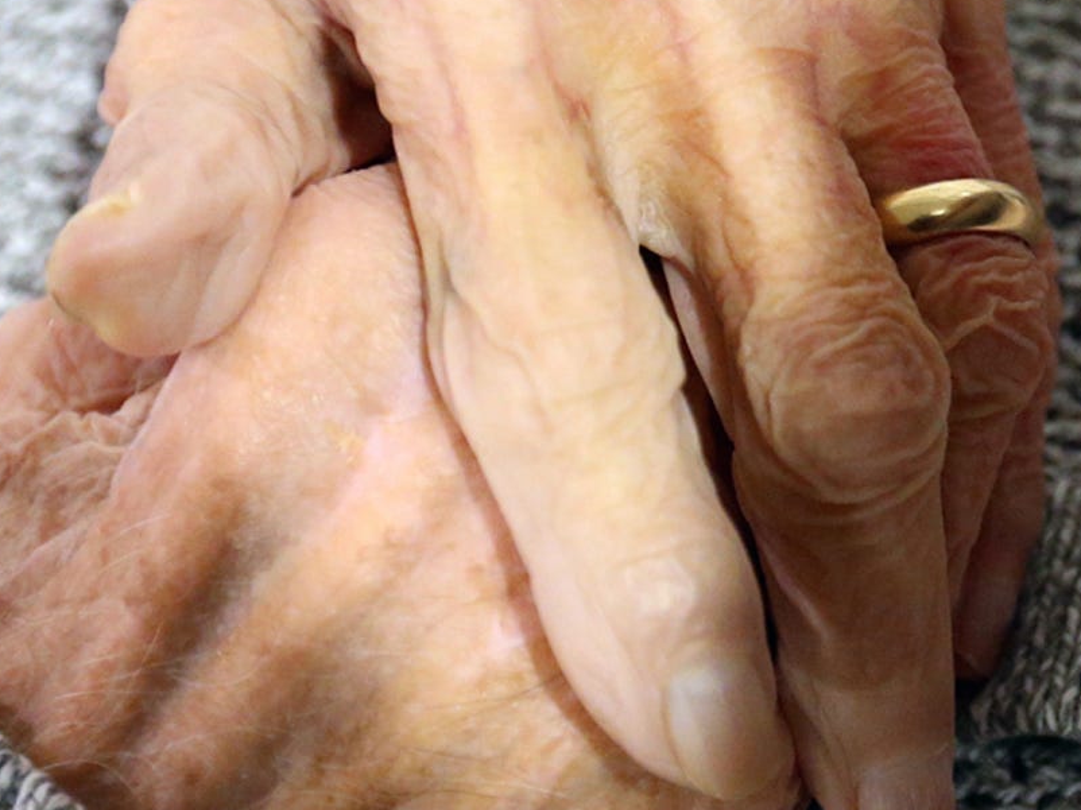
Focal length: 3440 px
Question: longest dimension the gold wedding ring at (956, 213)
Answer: around 0.8 inches

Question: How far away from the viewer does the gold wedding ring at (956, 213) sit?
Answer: around 16.5 inches

